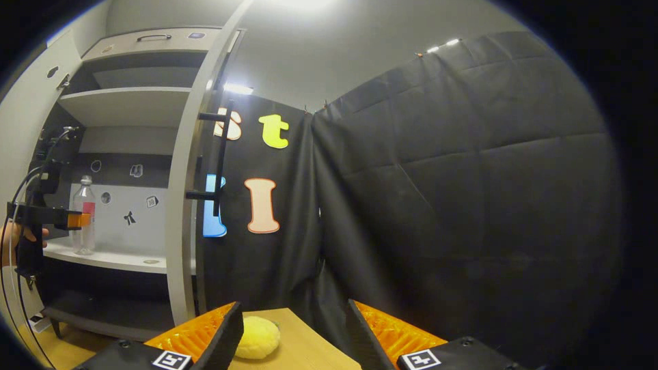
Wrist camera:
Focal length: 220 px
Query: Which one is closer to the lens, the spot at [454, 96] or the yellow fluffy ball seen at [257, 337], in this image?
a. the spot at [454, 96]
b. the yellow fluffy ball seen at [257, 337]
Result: b
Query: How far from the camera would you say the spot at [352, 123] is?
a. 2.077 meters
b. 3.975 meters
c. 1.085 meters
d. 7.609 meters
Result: c
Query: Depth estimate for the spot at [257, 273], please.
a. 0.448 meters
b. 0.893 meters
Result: b
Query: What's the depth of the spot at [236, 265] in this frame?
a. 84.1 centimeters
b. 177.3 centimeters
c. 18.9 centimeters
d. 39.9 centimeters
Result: a
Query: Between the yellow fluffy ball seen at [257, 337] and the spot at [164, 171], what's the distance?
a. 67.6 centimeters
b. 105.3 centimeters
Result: a
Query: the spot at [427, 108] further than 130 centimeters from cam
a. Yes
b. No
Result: b
